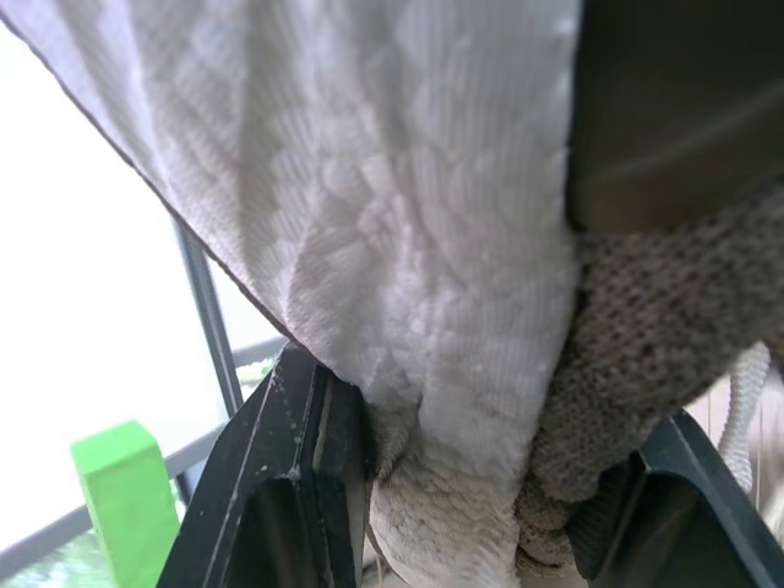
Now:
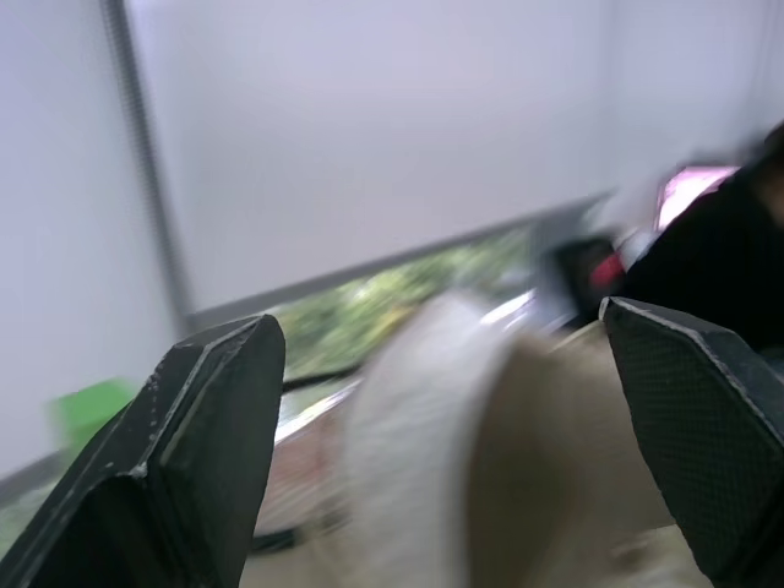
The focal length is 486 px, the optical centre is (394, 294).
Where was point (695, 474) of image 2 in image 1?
on the gripper
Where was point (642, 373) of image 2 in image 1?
on the gripper
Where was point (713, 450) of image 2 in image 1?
on the gripper
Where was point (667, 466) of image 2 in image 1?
on the gripper
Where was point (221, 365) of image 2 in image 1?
on the gripper
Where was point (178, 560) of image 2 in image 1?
on the gripper
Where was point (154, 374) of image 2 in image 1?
on the gripper
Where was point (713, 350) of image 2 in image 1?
on the gripper
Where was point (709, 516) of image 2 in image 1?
on the gripper
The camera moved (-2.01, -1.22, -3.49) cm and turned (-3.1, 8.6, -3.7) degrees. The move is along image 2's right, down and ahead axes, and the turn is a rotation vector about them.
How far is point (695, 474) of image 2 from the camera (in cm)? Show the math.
Same point in image 1: it moves with the camera, so can't triangulate
Depth ≈ 7.2 cm
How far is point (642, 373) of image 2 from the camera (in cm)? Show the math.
Same point in image 1: it moves with the camera, so can't triangulate
Depth ≈ 8.7 cm
